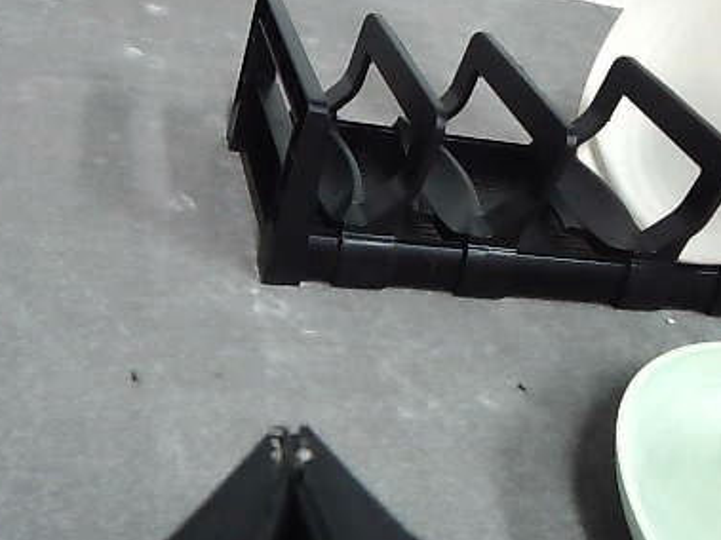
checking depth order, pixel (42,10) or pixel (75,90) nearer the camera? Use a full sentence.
Depth-wise, of pixel (42,10) and pixel (75,90), the nearer is pixel (75,90).
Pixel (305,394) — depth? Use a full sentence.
The camera depth at pixel (305,394) is 30.3cm.
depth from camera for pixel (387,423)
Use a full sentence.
In camera coordinates, pixel (387,423) has a depth of 30.3cm.
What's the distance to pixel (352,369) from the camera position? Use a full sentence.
The camera's distance to pixel (352,369) comes out to 32.1cm.
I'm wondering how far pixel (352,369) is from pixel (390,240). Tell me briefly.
Straight-line distance, pixel (390,240) to pixel (352,369): 6.4cm.
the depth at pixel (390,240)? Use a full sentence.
From where the picture was taken, pixel (390,240) is about 35.9cm away.
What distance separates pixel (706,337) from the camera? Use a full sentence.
The camera's distance to pixel (706,337) comes out to 40.8cm.
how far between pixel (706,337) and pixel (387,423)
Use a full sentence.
Pixel (387,423) lies at a distance from pixel (706,337) of about 18.2cm.
